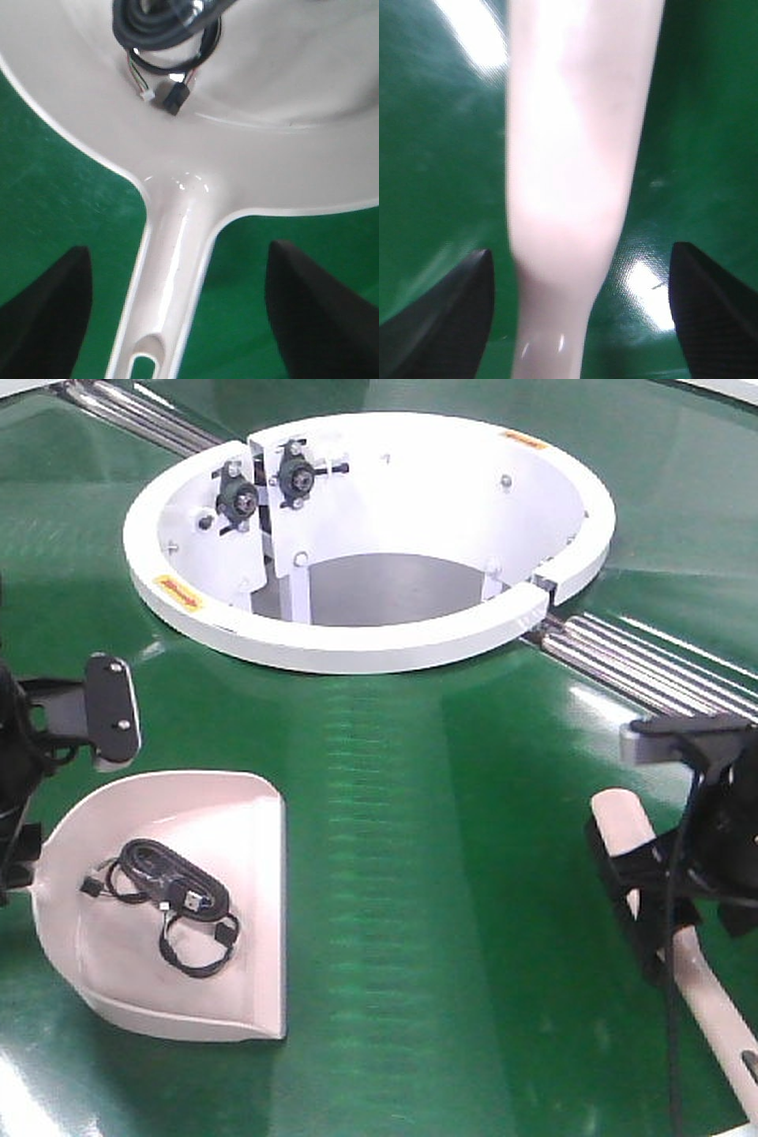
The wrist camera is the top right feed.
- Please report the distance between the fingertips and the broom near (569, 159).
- 3.6 centimetres
